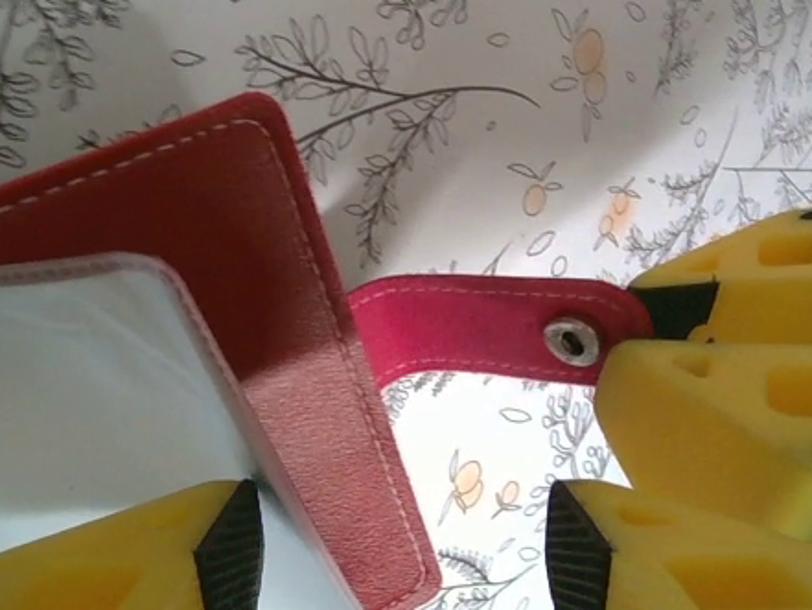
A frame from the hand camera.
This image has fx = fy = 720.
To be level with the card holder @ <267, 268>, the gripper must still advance 2.6 centimeters.
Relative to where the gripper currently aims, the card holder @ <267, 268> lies 2.0 centimeters to the left and 2.2 centimeters up.
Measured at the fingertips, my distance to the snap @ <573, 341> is 4.4 centimeters.
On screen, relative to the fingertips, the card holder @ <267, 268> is higher.
